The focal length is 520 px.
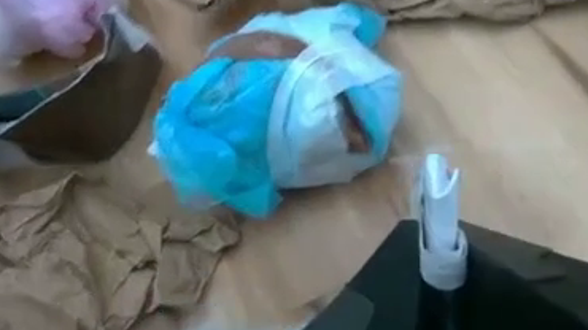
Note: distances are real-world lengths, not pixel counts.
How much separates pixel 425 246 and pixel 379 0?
0.078 meters

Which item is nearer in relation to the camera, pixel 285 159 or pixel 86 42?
pixel 285 159

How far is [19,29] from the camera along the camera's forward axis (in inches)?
5.72

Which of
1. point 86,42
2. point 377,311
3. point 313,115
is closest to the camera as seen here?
point 377,311

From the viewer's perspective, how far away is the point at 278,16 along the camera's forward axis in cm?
12.6

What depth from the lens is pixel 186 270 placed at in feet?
0.408

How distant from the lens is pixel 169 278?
0.123 metres

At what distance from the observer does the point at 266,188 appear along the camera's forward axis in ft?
0.381

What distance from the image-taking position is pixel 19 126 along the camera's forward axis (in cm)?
12.3

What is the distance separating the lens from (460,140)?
12.2 cm

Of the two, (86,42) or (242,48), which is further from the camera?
(86,42)

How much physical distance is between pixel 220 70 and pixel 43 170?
57 mm

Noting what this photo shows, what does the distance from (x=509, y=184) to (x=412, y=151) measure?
0.081 ft

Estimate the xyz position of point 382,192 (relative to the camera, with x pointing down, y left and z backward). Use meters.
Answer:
(0.007, -0.021, -0.123)

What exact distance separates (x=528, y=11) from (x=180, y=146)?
3.73 inches

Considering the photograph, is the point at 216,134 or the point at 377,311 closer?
the point at 377,311

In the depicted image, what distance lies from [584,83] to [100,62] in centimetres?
11.6

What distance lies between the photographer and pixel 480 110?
12.3 cm

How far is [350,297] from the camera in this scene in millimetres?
72

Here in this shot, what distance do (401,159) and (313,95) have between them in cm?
3.0

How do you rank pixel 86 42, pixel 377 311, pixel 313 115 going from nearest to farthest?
pixel 377 311
pixel 313 115
pixel 86 42

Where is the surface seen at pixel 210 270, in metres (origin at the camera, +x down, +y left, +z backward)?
(0.025, 0.019, -0.126)

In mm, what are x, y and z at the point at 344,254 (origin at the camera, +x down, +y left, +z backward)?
(21, -12, -120)
